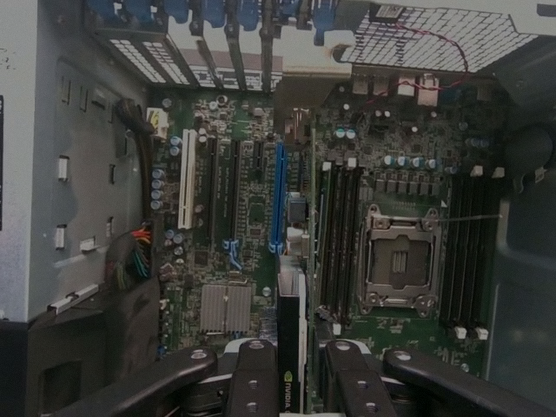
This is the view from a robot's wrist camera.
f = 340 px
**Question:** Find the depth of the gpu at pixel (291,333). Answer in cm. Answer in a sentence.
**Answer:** The depth is 12.5 cm.

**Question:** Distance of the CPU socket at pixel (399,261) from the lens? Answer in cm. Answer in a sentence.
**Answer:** It's about 31.7 cm away.

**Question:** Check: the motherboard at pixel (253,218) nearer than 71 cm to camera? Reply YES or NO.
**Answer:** YES

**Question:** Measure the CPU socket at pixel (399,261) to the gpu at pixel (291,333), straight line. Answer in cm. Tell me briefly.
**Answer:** Close to 22.0 cm.

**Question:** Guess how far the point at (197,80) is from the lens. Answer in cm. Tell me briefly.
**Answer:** 28.3 cm or so.

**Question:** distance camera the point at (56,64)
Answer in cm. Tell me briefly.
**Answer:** 17.6 cm or so.

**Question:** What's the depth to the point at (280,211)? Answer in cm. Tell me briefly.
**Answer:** About 30.6 cm.

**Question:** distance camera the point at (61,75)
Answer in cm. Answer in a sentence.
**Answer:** It's about 18.1 cm away.

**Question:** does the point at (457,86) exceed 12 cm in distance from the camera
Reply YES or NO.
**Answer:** YES

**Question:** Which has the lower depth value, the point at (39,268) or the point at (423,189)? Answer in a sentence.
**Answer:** I'd say the point at (39,268).

